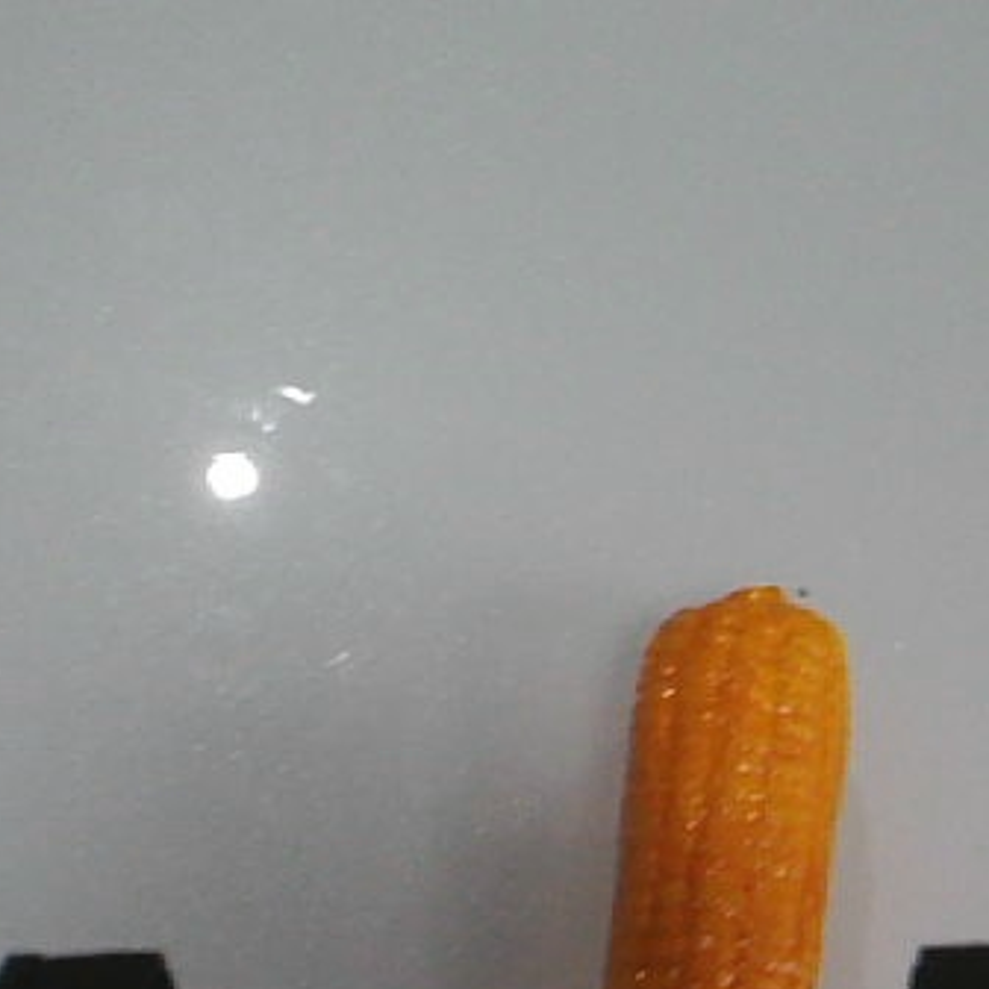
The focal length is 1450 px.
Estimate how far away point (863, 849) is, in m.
0.32
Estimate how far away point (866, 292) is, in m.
0.37
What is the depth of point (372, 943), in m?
0.31
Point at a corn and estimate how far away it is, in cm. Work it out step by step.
Location: (743, 696)
Edges: (612, 941), (817, 964)
Size in the image = sqrt((817 - 612)^2 + (964 - 941)^2) = 206 px
True size: about 3.8 cm
Depth = focal length * true size / size in the image = 1450 * 3.8 / 206 = 26.7 cm
